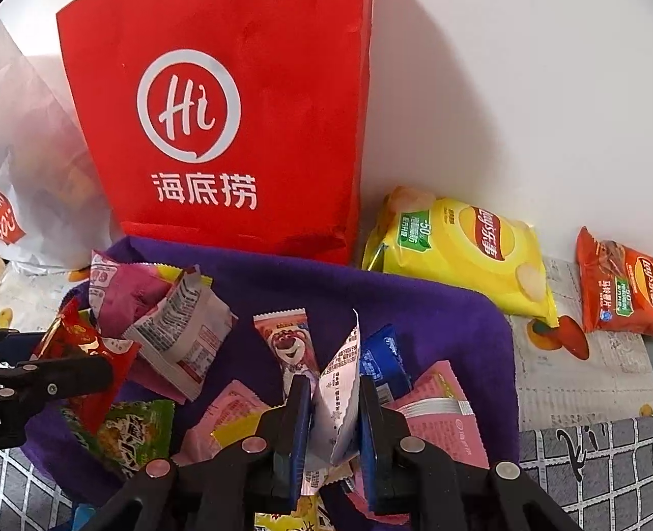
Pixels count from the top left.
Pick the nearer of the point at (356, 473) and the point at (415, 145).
The point at (356, 473) is in front.
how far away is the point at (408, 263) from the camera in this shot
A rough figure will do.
9 in.
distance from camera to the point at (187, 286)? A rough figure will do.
The point at (187, 286) sits about 8 in away.
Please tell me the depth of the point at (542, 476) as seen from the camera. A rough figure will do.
About 5 in.
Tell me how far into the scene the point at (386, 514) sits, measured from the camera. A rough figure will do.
The depth is 2 in.
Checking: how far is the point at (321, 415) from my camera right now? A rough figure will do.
Around 4 in.
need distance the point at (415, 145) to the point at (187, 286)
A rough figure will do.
Around 9 in, point to point.
